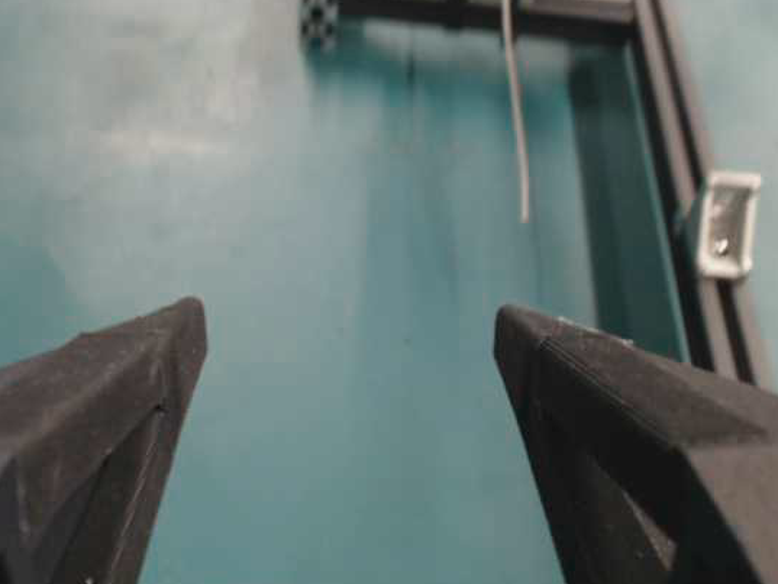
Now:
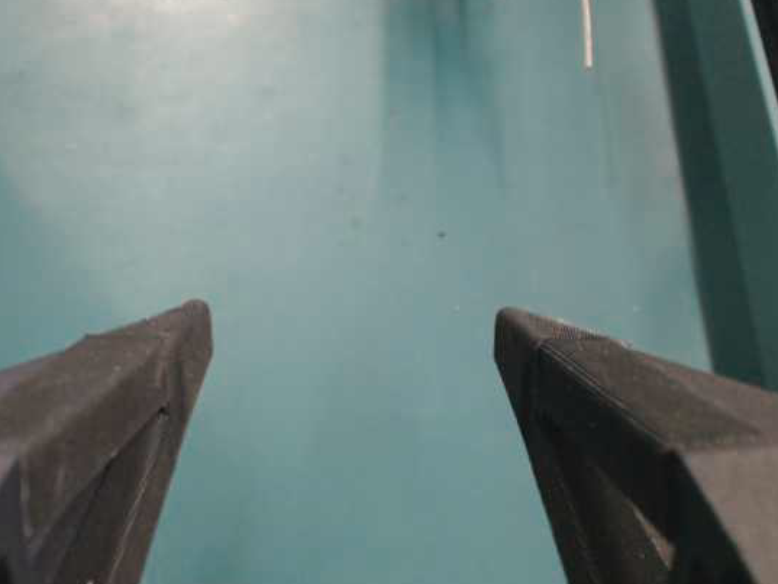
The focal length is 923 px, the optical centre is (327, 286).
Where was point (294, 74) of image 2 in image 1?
[295, 209]
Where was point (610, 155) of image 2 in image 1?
[538, 287]
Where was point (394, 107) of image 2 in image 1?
[372, 240]
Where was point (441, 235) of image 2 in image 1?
[404, 341]
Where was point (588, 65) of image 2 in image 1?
[525, 216]
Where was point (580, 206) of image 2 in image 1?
hidden
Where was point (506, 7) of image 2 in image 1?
[463, 167]
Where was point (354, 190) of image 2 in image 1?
[338, 302]
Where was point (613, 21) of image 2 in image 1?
[546, 182]
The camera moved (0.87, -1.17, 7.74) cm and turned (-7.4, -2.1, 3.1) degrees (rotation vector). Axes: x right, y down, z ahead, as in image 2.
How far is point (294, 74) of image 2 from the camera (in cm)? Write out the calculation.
Same point in image 1: (295, 209)
Lens distortion: small
Without the rotation = (295, 209) rotated by (7.4, 2.1, -3.1) degrees = (321, 88)
Disparity in x = 321 - 294 = 27 px
Pixels from centre = 321 - 327 = -6 px
Depth = (focal length · move right - pixels from centre · move ahead) / disparity = (923 · 0.87 - (-6) · 7.74) / 27 = (803.01 - (-46.44)) / 27 = 849.45 / 27 = 31.5 cm
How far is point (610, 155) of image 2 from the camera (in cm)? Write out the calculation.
Same point in image 1: (538, 287)
Lens distortion: small
Without the rotation = (538, 287) rotated by (7.4, 2.1, -3.1) degrees = (573, 154)
Disparity in x = 573 - 610 = -37 px
Pixels from centre = 573 - 327 = 246 px
Depth = (focal length · move right - pixels from centre · move ahead) / disparity = (923 · 0.87 - 246 · 7.74) / (-37) = (803.01 - 1904.04) / (-37) = -1101.03 / (-37) = 29.8 cm
